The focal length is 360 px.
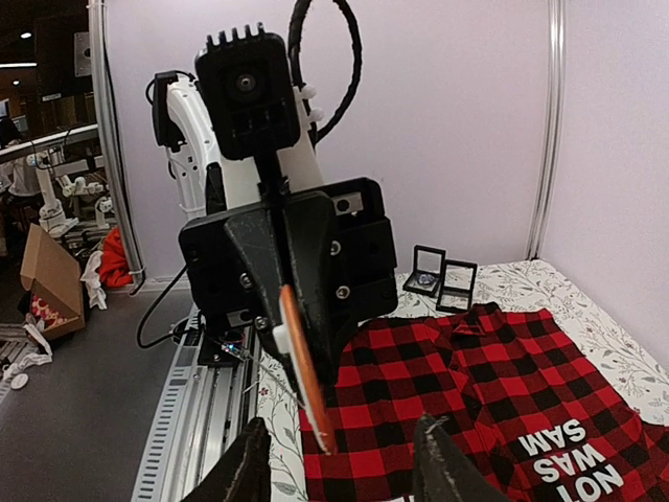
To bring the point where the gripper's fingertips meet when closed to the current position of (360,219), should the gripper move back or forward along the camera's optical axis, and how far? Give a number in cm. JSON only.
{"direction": "forward", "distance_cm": 8.3}

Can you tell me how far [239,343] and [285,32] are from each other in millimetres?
585

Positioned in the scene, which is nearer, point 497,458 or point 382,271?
point 382,271

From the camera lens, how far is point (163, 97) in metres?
0.386

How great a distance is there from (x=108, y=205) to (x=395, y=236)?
37.51 inches

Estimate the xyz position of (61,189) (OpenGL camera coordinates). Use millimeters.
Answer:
(-1011, 217, -1027)

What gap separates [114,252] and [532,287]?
986 mm

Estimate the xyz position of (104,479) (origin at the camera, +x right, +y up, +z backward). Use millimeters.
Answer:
(-297, -295, -322)

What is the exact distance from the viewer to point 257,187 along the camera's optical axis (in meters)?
0.164

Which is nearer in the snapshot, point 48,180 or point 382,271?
point 382,271

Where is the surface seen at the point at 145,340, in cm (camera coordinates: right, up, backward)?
(-35.5, -17.0, -58.5)

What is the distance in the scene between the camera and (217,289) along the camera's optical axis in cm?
16.6

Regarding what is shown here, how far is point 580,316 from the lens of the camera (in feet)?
1.983

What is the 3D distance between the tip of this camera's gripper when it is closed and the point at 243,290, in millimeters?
92

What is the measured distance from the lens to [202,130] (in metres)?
0.332

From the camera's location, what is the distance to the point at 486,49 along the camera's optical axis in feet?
2.150

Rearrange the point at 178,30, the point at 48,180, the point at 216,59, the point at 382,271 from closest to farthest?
the point at 216,59
the point at 382,271
the point at 178,30
the point at 48,180

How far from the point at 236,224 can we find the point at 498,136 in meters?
0.778

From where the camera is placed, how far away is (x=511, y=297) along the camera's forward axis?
0.685 meters

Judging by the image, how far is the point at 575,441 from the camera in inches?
13.92

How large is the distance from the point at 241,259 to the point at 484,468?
402mm

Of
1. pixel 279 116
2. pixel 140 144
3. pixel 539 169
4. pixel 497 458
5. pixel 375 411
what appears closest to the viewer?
pixel 279 116

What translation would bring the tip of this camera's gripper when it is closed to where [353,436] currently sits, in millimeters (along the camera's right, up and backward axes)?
(21, -188, -320)

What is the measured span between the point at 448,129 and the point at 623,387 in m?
0.620

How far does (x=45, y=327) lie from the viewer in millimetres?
549

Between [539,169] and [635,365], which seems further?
[539,169]

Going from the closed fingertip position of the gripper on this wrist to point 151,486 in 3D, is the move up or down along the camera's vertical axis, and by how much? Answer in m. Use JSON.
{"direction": "down", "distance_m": 0.238}
